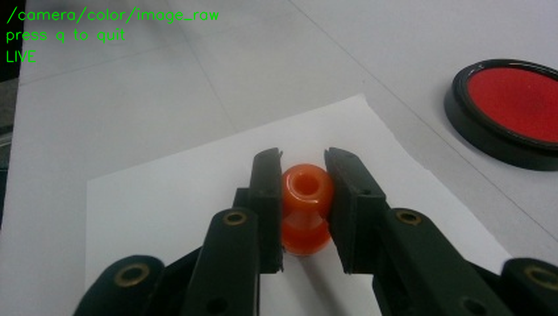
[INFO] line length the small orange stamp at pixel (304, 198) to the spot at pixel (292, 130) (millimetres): 69
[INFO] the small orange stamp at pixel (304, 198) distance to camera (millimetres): 86
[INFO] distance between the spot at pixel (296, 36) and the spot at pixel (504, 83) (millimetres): 128
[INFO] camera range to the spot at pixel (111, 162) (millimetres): 140
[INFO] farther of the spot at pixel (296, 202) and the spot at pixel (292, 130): spot at pixel (292, 130)
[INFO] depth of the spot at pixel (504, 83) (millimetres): 150
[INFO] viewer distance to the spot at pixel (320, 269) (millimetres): 105
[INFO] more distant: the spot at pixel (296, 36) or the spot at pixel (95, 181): spot at pixel (296, 36)
